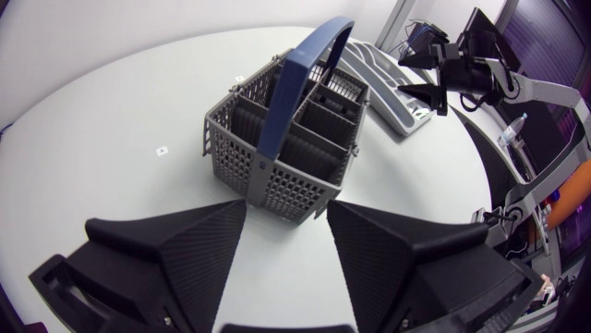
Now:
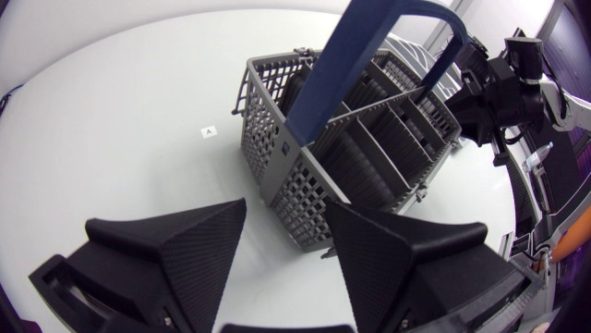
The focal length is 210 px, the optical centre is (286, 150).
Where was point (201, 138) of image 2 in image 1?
[159, 155]
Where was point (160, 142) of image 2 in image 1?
[129, 162]
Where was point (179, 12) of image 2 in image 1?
[141, 47]
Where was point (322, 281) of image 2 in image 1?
[256, 260]
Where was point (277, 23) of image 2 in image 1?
[224, 46]
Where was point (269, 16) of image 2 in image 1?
[218, 40]
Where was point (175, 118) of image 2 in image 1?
[140, 142]
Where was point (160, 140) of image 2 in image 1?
[129, 160]
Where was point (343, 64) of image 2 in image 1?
moved
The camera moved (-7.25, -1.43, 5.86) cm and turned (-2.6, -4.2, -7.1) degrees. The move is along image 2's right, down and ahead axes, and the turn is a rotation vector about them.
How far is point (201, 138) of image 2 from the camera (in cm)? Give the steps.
Same point in image 1: (159, 155)
Lens distortion: too large to triangulate
Depth by eye: about 23.5 cm
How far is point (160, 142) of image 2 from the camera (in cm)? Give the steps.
Same point in image 1: (129, 162)
Lens distortion: too large to triangulate
Depth by eye: about 21.6 cm
